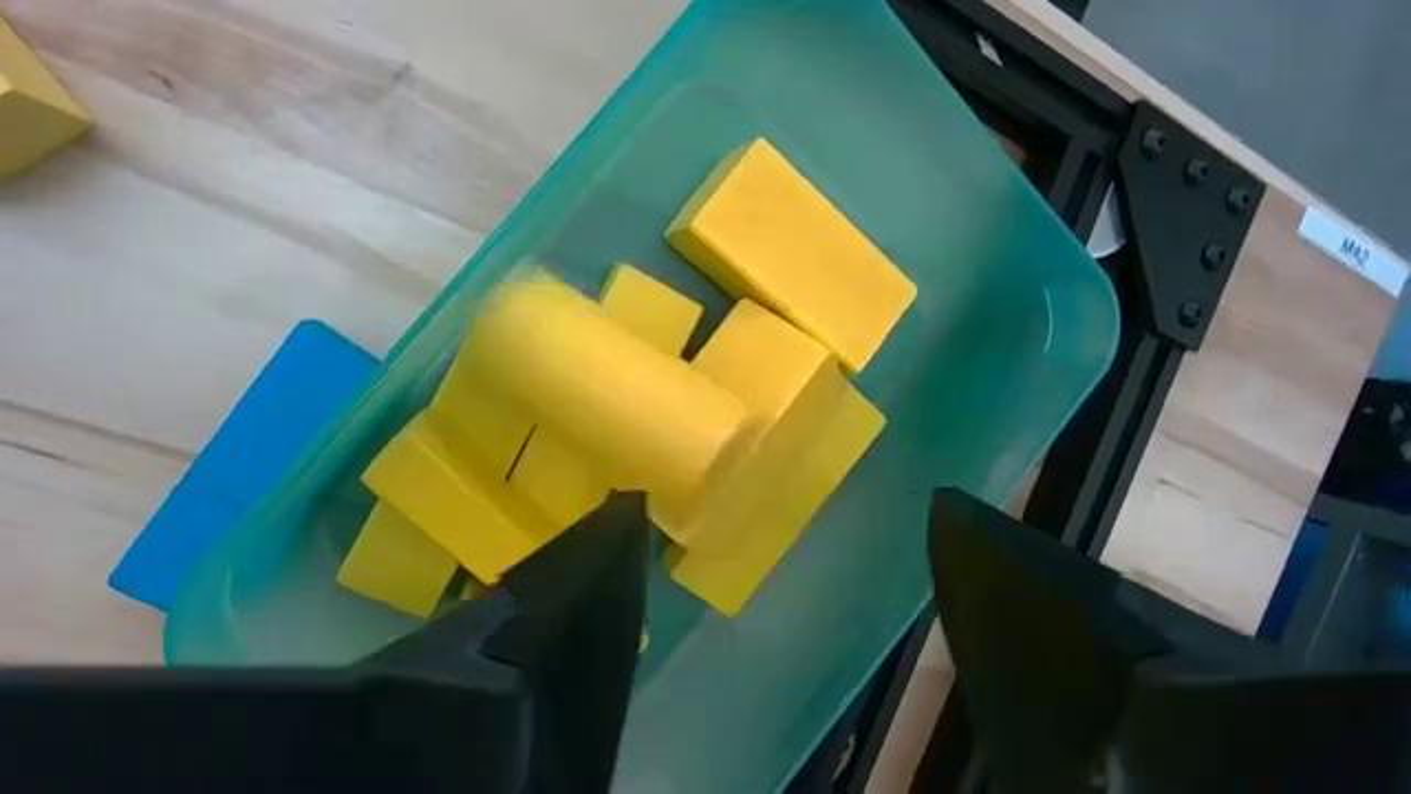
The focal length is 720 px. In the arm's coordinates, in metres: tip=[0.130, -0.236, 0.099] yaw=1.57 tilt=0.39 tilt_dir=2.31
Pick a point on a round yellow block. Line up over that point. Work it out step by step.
Round yellow block: at (596, 398)
Spot straight below the gripper: (686, 455)
Offset right in the image ≈ -0.020 m
Offset up in the image ≈ 0.013 m
Image right, in the arm's axes = (cos(yaw), sin(yaw)) = (cos(1.57), sin(1.57)) = (0.001, 1.000)
Image up, in the arm's axes = (-sin(yaw), cos(yaw)) = (-1.000, 0.001)
Move = offset right * image right + offset up * image up = -0.020 * (0.001, 1.000) + 0.013 * (-1.000, 0.001) = (-0.013, -0.020) m
Target = tip + move = (0.130, -0.236) + (-0.013, -0.020) = (0.117, -0.256) m
Distance to move = sqrt((-0.013)^2 + (-0.020)^2) = 0.024 m
Lined up already (within 0.02 m)? 0.024 >= 0.02, so no
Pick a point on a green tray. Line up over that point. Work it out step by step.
Green tray: at (1037, 287)
Spot straight below the gripper: (686, 455)
Offset right in the image ≈ 0.096 m
Offset up in the image ≈ 0.040 m
Image right, in the arm's axes = (cos(yaw), sin(yaw)) = (cos(1.57), sin(1.57)) = (0.001, 1.000)
Image up, in the arm's axes = (-sin(yaw), cos(yaw)) = (-1.000, 0.001)
Move = offset right * image right + offset up * image up = 0.096 * (0.001, 1.000) + 0.040 * (-1.000, 0.001) = (-0.040, 0.096) m
Target = tip + move = (0.130, -0.236) + (-0.040, 0.096) = (0.090, -0.140) m
Distance to move = sqrt((-0.040)^2 + 0.096^2) = 0.104 m
Lined up already (within 0.02 m)? 0.104 >= 0.02, so no
